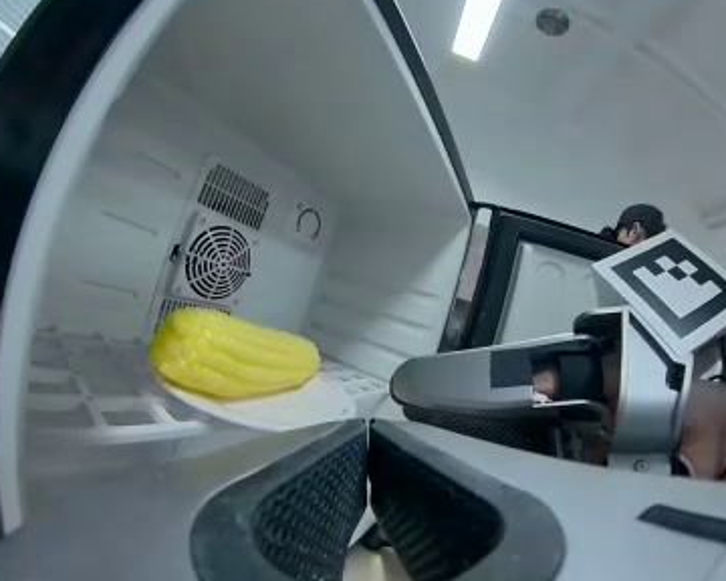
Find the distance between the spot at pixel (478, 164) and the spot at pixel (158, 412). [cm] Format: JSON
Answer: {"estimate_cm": 290.7}
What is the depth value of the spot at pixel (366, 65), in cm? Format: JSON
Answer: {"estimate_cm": 15.3}
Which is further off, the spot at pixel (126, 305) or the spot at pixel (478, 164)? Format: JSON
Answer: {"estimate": "spot at pixel (478, 164)"}
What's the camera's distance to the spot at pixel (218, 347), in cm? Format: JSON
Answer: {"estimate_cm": 15.7}
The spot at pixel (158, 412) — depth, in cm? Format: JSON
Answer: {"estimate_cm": 13.4}
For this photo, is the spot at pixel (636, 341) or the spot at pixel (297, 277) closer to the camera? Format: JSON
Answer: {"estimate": "spot at pixel (636, 341)"}
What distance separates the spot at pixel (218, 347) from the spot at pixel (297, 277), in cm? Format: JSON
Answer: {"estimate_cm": 25.6}
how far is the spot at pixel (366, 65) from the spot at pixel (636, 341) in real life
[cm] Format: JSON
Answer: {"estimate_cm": 19.9}
